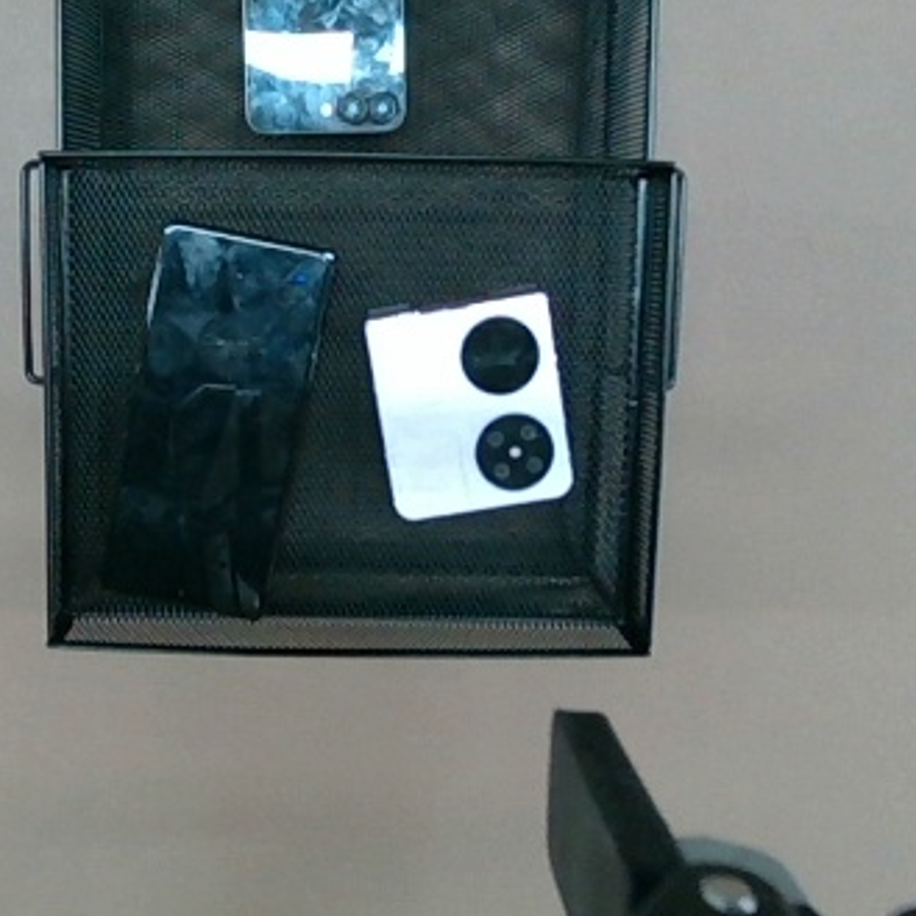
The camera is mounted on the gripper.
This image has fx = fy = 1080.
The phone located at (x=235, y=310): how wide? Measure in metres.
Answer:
0.067 m
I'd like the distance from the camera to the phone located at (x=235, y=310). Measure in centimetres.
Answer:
43.6 cm
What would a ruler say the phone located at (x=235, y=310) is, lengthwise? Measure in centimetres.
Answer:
15.3 cm
